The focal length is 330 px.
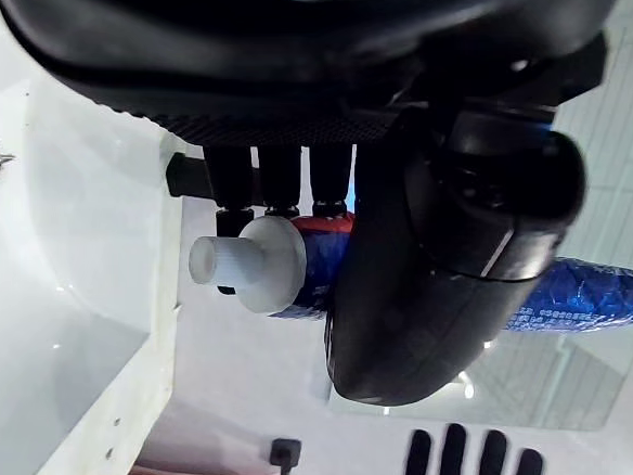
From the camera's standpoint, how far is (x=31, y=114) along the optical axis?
0.366m

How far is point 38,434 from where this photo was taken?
0.903 feet

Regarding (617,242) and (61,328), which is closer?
(61,328)

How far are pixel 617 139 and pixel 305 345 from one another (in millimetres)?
652

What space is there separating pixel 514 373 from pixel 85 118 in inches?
32.36

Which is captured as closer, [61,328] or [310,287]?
[310,287]

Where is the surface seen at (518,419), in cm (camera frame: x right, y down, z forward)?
(43.0, 38.7, 67.0)

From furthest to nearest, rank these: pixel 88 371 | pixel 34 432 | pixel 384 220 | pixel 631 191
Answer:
pixel 631 191, pixel 88 371, pixel 34 432, pixel 384 220

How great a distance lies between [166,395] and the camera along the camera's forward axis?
1.853 feet

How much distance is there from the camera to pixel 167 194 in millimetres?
460

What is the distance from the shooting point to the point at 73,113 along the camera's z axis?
0.385 meters

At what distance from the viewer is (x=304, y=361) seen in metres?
0.613

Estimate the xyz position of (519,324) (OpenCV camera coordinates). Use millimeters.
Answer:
(77, 33, 120)

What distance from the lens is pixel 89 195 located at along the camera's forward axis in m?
0.410

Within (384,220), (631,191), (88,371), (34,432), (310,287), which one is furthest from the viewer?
(631,191)

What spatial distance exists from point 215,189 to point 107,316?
38.8 cm

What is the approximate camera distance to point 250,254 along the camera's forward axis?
100mm

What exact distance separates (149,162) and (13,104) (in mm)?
129

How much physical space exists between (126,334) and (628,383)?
0.963m

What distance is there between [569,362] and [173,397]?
0.783m

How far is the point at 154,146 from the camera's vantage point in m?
0.415

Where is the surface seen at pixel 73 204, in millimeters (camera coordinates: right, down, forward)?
(-288, -38, 405)

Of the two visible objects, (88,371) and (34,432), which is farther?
(88,371)
